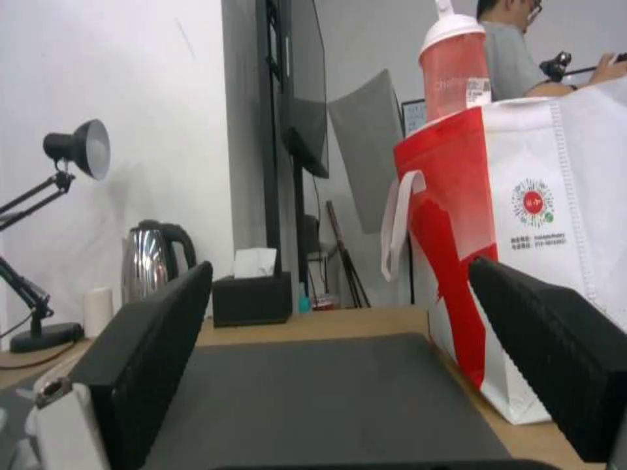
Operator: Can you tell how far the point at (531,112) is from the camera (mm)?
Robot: 386 mm
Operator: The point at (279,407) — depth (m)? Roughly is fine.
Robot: 0.44 m
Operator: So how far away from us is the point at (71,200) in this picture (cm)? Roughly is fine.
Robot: 105 cm
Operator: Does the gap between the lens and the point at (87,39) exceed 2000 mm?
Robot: no
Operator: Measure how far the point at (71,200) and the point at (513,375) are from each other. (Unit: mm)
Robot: 1259 mm
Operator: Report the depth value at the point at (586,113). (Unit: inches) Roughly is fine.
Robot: 15 in
